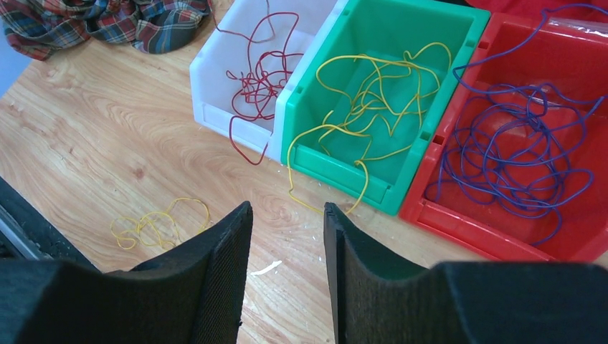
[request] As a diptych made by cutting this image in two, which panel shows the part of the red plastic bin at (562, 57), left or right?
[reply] Right
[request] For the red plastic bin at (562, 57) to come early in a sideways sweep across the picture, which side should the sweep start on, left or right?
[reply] Right
